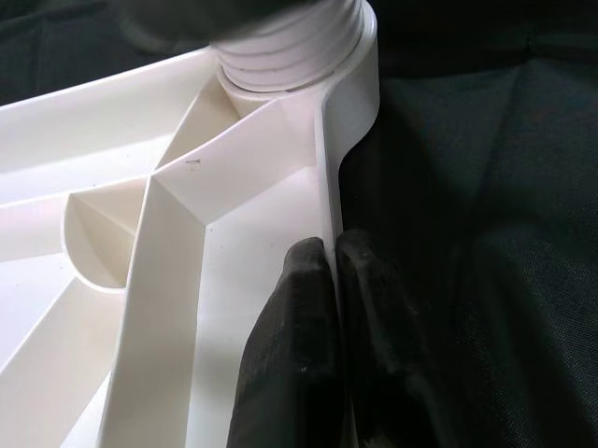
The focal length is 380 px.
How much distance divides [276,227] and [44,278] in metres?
0.111

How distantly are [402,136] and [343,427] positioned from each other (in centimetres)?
12.3

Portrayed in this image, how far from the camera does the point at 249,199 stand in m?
0.157

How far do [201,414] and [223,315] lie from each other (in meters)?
0.033

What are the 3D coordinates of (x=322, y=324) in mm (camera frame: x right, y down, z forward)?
(4, 17, 63)

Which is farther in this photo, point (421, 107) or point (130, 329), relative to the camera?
point (421, 107)

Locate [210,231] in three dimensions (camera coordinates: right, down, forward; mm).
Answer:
(-38, 4, 160)

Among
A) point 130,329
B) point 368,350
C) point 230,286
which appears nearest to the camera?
point 368,350

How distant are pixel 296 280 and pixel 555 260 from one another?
89 millimetres

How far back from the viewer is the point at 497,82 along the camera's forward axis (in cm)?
15.4

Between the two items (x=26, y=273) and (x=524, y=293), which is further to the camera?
(x=26, y=273)

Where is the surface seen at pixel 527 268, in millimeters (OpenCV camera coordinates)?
(69, 14, 116)

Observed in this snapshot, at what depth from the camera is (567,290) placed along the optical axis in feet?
0.358

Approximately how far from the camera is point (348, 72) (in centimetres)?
12.9

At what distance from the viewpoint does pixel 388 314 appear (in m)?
0.061

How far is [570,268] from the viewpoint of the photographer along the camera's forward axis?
0.367 feet

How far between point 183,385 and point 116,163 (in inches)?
5.15

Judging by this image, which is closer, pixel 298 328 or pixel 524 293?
pixel 298 328

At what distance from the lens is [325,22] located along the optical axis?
0.117 meters

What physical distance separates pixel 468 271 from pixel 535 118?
68 mm

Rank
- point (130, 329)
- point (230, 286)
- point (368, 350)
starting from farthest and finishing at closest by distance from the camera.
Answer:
point (230, 286) > point (130, 329) > point (368, 350)

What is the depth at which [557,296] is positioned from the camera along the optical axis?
10.9 centimetres

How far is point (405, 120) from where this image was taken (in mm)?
160
